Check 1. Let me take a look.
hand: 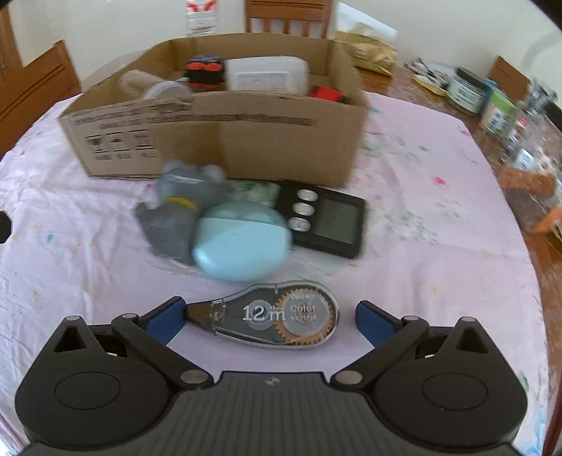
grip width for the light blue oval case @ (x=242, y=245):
2 inches.
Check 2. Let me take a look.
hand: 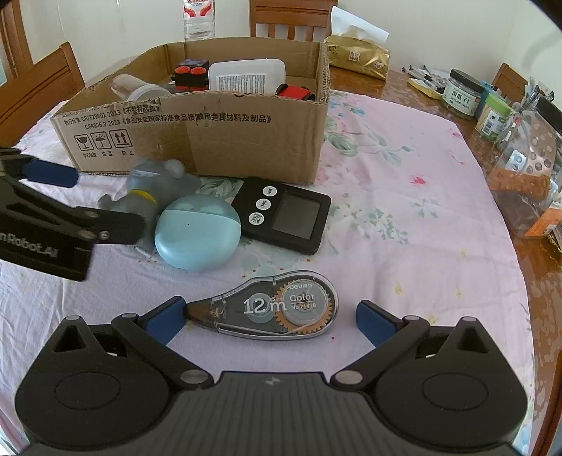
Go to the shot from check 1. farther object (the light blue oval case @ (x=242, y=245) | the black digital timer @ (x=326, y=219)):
The black digital timer.
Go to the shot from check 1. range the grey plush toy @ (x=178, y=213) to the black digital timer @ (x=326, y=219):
4 inches.
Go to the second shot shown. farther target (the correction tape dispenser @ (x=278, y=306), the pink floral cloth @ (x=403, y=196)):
The pink floral cloth.
